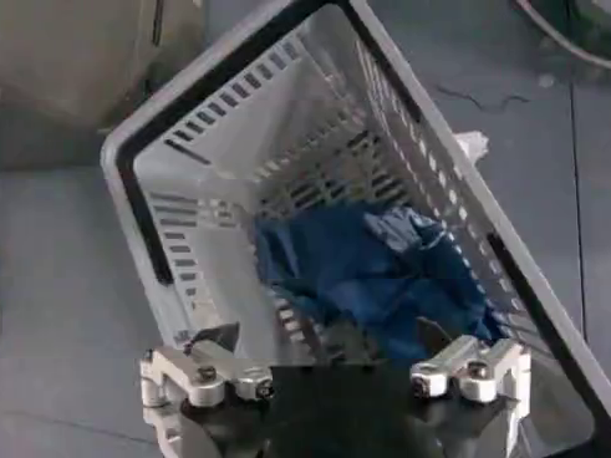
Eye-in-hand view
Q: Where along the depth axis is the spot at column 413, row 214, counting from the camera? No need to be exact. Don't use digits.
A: Fifty-seven centimetres
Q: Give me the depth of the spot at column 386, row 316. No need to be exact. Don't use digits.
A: Fifty-five centimetres
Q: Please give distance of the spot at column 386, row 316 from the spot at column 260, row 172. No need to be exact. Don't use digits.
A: Thirty centimetres
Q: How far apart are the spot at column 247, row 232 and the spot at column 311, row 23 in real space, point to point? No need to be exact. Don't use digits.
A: Thirty-four centimetres
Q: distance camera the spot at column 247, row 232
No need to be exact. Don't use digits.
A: Sixty-six centimetres
